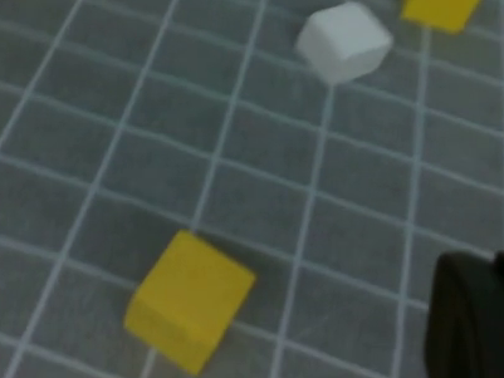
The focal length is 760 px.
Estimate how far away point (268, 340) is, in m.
0.310
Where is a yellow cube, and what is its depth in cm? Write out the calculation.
Location: (182, 308)
Opposite edges: (156, 349), (220, 252)
Size in pixels = √((220 - 156)² + (349 - 252)²) = 116 px
Physical size ≈ 4.5 cm
Distance from the camera = focal length × physical size / size in pixels = 760 × 4.5 / 116 = 29.5 cm
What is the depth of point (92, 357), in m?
0.293
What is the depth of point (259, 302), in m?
0.320
